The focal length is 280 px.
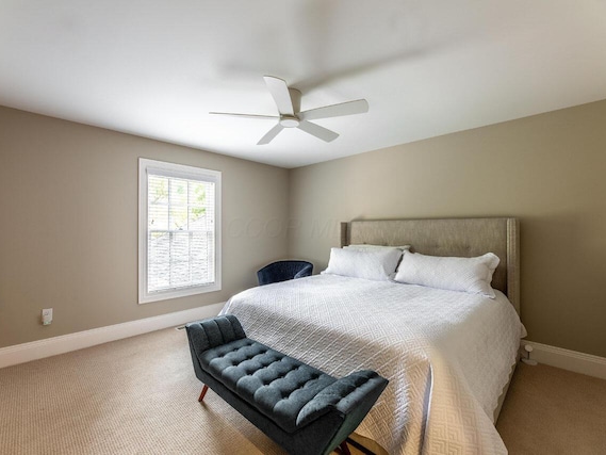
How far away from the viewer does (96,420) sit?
5.86ft

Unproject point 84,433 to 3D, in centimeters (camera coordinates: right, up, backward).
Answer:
(-137, -128, -167)

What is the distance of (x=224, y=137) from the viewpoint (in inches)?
133

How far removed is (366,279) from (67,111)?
11.5ft

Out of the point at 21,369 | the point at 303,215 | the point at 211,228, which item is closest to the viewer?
the point at 21,369

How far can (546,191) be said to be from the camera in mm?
2729

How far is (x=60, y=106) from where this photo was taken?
96.9 inches

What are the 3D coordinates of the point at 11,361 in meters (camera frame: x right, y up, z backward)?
(-2.72, -1.25, -2.46)

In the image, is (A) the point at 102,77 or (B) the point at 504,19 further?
(A) the point at 102,77

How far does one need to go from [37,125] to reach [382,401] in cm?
379

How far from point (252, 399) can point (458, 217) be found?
292cm

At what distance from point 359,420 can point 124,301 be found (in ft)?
9.97

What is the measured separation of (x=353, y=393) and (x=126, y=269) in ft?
10.1

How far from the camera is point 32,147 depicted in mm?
2601

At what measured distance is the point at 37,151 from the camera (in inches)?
104

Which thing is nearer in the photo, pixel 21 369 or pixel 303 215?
pixel 21 369

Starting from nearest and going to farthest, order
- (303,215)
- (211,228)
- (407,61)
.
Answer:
(407,61) → (211,228) → (303,215)

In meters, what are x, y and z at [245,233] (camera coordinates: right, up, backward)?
(-0.94, -0.10, -4.44)

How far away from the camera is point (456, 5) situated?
1430 mm

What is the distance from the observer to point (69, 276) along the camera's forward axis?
2813mm

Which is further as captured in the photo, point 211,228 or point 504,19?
point 211,228

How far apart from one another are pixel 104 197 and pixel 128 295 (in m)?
1.18

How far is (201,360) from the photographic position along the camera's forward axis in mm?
1839
